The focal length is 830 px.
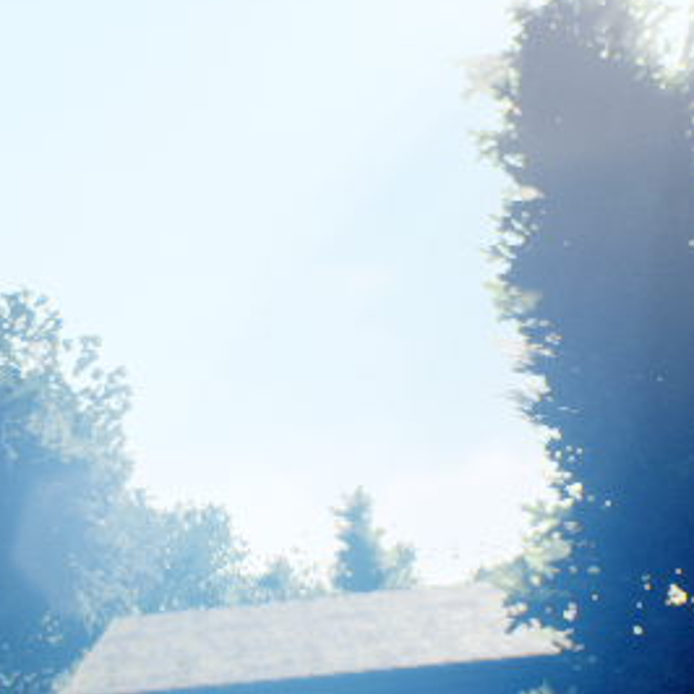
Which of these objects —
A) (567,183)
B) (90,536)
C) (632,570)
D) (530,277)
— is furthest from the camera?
(90,536)

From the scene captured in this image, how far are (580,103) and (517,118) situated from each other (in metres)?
1.32

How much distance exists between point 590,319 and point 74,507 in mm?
23150

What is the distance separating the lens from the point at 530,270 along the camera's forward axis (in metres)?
17.4

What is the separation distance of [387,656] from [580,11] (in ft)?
51.2

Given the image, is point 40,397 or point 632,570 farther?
point 40,397

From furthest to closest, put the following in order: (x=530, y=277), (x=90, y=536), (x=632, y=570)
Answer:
(x=90, y=536), (x=530, y=277), (x=632, y=570)

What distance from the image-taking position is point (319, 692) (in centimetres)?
1878

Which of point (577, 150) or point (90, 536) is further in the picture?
point (90, 536)

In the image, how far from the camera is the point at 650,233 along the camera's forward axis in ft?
56.1

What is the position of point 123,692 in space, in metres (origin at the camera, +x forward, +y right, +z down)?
(17.27, -4.87, 7.51)

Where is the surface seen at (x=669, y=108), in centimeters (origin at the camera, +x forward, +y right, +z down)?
(1866, 648, -488)

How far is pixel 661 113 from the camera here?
18497mm

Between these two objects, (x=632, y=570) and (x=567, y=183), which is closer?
(x=632, y=570)

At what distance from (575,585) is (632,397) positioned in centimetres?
373

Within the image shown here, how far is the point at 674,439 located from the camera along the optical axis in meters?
16.0

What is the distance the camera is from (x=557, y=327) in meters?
17.7

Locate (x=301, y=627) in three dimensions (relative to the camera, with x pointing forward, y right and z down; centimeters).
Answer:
(2137, -128, 730)

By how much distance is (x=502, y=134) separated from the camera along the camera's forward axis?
20.4m

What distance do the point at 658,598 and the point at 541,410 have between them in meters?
4.45

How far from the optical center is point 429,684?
1904 cm

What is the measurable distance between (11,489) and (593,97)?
2559 centimetres

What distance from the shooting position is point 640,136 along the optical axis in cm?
1883
